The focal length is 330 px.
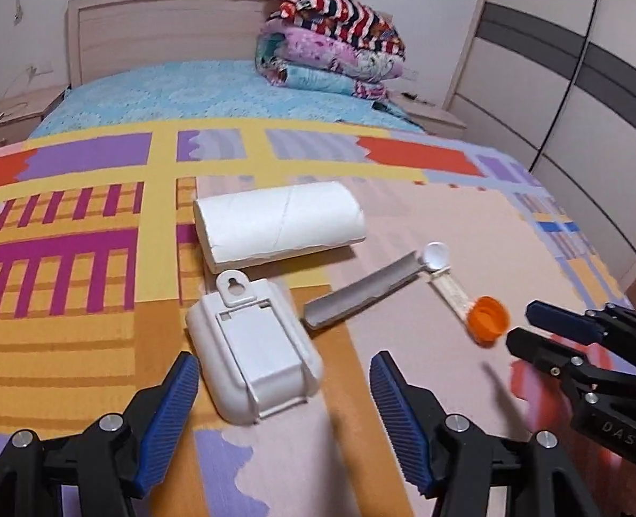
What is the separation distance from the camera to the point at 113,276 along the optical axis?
163 mm

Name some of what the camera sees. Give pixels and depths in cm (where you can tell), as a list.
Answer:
- patterned mat (74, 339): 13.1 cm
- white plastic case (255, 349): 13.5 cm
- white paper roll (279, 227): 18.1 cm
- wardrobe (597, 72)
- orange cap (487, 317): 19.6 cm
- cream flat stick (453, 291): 22.0 cm

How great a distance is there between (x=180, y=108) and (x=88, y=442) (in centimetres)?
115.6

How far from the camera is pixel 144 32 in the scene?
1.21 m

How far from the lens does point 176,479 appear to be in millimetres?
104

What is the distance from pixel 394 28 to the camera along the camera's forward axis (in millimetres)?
1328

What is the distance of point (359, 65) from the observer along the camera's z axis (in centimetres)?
131.4

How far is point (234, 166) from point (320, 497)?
24.4 centimetres

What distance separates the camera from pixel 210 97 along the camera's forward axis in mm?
1085

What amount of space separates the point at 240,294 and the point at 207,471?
0.274 feet

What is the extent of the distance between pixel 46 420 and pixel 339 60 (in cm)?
153.5

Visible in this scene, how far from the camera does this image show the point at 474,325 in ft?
0.64

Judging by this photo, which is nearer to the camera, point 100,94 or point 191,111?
point 191,111

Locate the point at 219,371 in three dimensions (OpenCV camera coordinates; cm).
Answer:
(-4.1, 4.7, 12.7)

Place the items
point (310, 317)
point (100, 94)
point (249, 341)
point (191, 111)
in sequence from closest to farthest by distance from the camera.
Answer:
point (249, 341), point (310, 317), point (191, 111), point (100, 94)

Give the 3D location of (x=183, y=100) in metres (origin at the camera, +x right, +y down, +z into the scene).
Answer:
(-0.480, -0.597, 1.038)

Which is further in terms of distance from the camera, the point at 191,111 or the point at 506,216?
the point at 191,111

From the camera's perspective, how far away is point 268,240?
0.580ft
